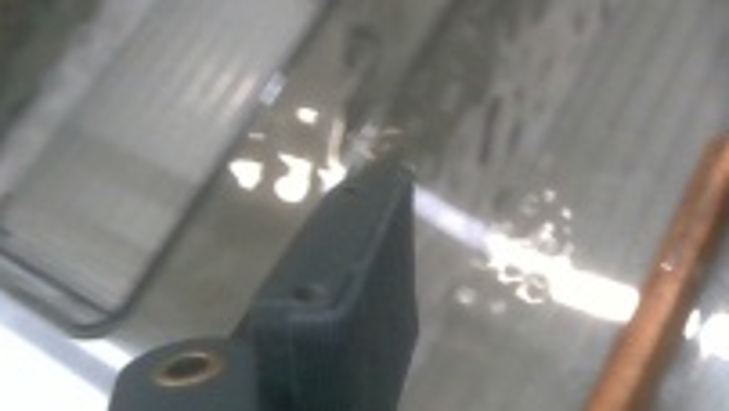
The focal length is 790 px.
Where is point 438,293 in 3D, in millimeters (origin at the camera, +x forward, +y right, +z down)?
(226, 22, 25)

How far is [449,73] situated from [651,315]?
0.08 m

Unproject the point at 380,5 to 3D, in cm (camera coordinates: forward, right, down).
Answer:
(19.9, 0.5, -5.0)

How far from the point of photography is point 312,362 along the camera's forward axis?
73mm

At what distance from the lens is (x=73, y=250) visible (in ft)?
0.96

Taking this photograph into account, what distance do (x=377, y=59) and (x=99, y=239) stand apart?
0.440 ft

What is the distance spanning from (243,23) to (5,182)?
10.5 cm

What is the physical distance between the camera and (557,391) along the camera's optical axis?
0.20 metres

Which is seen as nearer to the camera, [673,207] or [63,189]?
[673,207]

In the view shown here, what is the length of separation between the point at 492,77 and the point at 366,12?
0.04 m

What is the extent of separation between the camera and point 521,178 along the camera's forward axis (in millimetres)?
227

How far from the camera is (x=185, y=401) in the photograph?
6.9 cm

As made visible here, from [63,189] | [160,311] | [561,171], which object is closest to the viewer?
[160,311]

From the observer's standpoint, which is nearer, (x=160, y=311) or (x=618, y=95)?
(x=160, y=311)

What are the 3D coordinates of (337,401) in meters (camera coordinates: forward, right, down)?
(0.074, -0.002, 0.018)

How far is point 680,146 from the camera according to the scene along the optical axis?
0.21 meters

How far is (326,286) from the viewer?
0.08m

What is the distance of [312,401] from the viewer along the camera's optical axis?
0.07 meters

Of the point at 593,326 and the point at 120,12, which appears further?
the point at 120,12

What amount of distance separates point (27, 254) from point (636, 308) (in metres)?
0.21

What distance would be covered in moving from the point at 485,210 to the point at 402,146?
5.4 cm

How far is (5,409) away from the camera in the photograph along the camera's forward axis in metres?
0.28

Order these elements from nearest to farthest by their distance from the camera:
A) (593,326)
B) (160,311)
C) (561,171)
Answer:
(160,311)
(593,326)
(561,171)
